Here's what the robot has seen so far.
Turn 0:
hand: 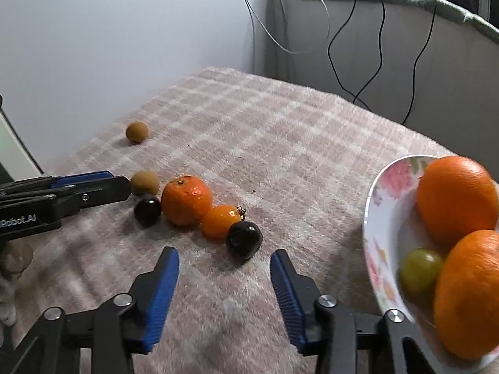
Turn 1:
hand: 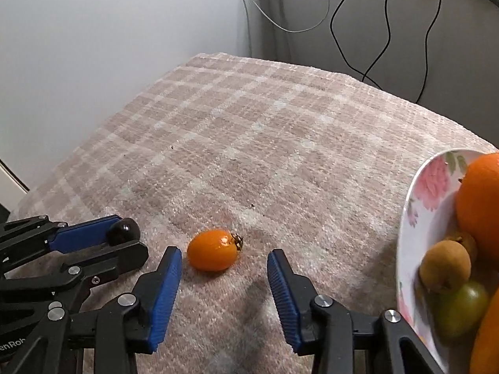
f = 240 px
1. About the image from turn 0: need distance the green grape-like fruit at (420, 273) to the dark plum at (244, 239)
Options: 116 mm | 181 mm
116 mm
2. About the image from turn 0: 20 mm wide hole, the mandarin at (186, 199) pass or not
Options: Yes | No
No
